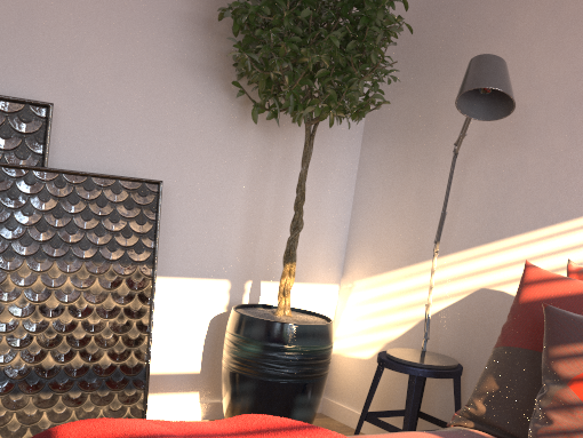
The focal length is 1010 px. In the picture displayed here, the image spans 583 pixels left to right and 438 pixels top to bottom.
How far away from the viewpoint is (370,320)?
14.9ft

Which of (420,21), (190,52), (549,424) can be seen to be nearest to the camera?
(549,424)

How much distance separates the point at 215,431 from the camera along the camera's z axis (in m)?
2.29

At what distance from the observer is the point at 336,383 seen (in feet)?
15.4

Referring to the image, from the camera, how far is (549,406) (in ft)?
8.41

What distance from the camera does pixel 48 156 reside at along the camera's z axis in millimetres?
3767

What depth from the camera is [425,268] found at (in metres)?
4.27

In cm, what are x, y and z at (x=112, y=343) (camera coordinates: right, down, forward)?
(-66, 47, 386)

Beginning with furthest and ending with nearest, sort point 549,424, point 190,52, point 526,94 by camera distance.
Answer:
point 190,52 → point 526,94 → point 549,424

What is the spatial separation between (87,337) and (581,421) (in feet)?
6.52

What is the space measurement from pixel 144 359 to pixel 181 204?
67 centimetres

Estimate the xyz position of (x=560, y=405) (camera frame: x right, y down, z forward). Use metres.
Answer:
(0.69, 0.48, 2.53)

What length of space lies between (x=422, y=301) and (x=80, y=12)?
5.82ft

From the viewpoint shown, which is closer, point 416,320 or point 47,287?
point 47,287

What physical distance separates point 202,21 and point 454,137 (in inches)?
44.2

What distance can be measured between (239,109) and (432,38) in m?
0.88

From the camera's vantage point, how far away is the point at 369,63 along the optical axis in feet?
12.5

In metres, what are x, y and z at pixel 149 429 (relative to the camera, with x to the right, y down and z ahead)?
(-0.28, 0.42, 2.02)

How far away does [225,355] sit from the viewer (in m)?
4.06

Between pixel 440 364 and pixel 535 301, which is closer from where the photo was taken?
pixel 535 301

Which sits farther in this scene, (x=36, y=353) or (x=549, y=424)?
(x=36, y=353)

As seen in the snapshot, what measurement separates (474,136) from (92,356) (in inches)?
67.9

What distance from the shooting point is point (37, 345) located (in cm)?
369
